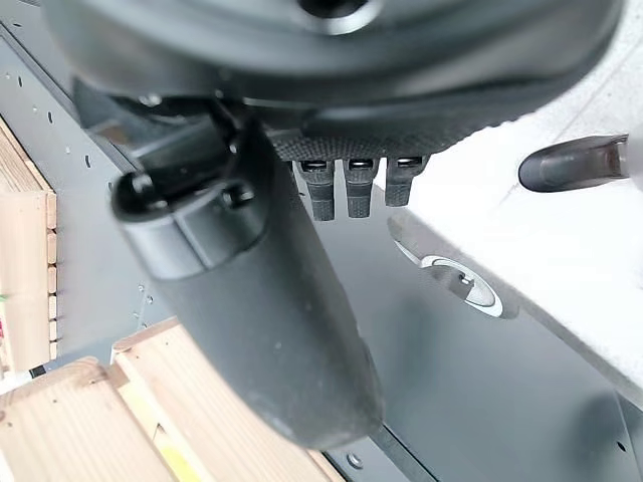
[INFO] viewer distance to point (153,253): 5 centimeters
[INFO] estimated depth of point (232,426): 23 centimeters
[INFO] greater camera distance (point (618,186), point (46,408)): point (618,186)
